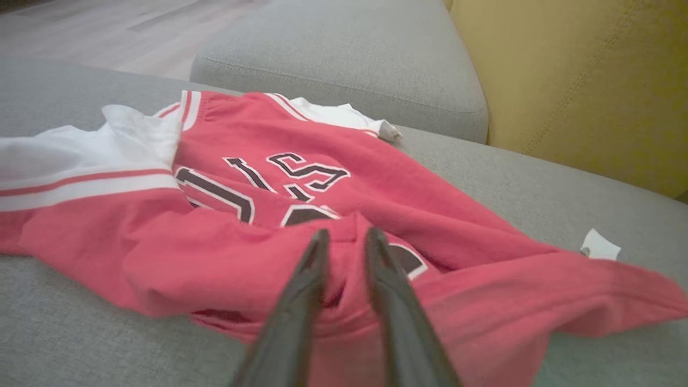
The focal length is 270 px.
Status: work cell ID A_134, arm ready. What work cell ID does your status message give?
The work cell ID is A_134.
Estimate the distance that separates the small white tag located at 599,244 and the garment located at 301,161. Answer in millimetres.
The vector from the small white tag located at 599,244 to the garment located at 301,161 has a length of 245 millimeters.
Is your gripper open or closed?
Nearly closed, with a narrow gap
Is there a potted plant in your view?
No, there is no potted plant in view.
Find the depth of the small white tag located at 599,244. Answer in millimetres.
Relative to the camera, the small white tag located at 599,244 sits at a depth of 206 millimeters.
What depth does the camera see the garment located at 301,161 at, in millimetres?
The distance from the camera to the garment located at 301,161 is 197 millimeters.
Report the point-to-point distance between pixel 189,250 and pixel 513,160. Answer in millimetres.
From pixel 189,250 to pixel 513,160 it is 321 millimeters.
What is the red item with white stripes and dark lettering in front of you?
A piece of clothing
